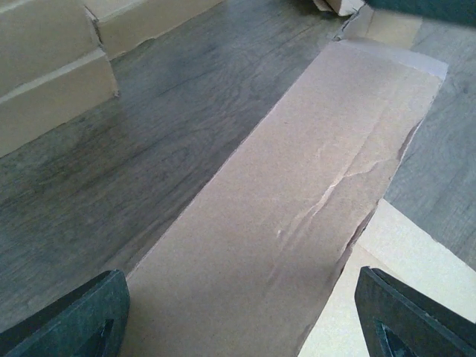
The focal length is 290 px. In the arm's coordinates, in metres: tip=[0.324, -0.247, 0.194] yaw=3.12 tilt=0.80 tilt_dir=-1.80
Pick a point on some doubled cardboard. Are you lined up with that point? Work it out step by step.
Doubled cardboard: at (236, 280)
Going straight down, the gripper lands at: (240, 287)
Error right in the image ≈ -0.001 m
Error up in the image ≈ 0.002 m
Image right, in the arm's axes = (cos(yaw), sin(yaw)) = (cos(3.12), sin(3.12)) = (-1.000, 0.022)
Image up, in the arm's axes = (-sin(yaw), cos(yaw)) = (-0.022, -1.000)
Move = error right × image right + error up × image up = -0.001 × (-1.000, 0.022) + 0.002 × (-0.022, -1.000) = (0.001, -0.002) m
New position = tip + move = (0.324, -0.247) + (0.001, -0.002) = (0.325, -0.249) m
Length of the move = √(0.001² + (-0.002)²) = 0.002 m
Lined up (within 0.02 m)? 0.002 < 0.02, so yes
